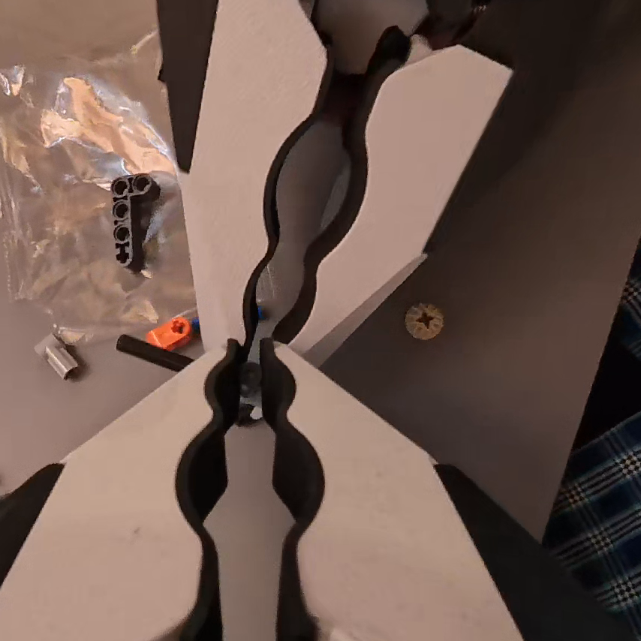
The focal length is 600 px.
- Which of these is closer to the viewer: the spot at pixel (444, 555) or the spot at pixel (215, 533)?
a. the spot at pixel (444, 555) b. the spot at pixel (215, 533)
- a
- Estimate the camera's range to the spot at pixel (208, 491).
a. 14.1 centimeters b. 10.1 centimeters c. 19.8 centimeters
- b
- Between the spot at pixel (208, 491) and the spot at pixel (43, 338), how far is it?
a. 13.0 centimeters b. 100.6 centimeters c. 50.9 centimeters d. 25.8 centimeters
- a
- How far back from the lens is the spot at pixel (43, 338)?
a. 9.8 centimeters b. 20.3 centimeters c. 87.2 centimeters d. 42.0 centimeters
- b
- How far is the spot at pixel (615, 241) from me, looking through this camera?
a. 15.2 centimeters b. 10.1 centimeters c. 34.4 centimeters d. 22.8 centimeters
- d
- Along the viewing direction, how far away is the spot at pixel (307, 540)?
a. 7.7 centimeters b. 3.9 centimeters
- a
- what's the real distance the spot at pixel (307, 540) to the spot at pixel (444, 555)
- 1.8 centimeters
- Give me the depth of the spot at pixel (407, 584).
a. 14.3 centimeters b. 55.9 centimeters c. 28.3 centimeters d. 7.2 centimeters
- d
